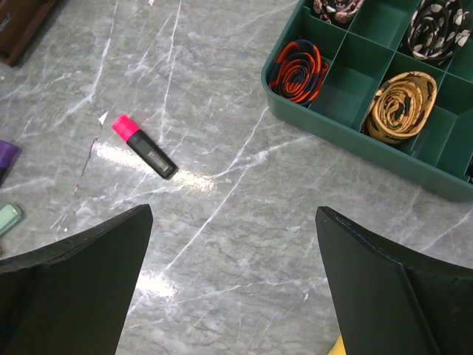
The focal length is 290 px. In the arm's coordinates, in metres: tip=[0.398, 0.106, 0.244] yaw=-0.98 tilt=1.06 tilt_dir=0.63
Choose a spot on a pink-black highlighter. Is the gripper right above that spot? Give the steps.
Pink-black highlighter: pixel (130, 132)
Where the gripper would land: (253, 223)
Offset right in the picture ≈ -0.163 m
Offset up in the picture ≈ 0.119 m
Picture right, in the arm's axes = (cos(yaw), sin(yaw)) = (cos(-0.98), sin(-0.98)) = (0.557, -0.830)
Picture up, in the arm's axes = (-sin(yaw), cos(yaw)) = (0.830, 0.557)
Move = offset right × picture right + offset up × picture up = -0.163 × (0.557, -0.830) + 0.119 × (0.830, 0.557) = (0.008, 0.202) m
Goal = tip + move = (0.398, 0.106) + (0.008, 0.202) = (0.406, 0.308) m
Distance to move = √(0.008² + 0.202²) = 0.202 m
Lined up (within 0.02 m)? 0.202 ≥ 0.02, so no
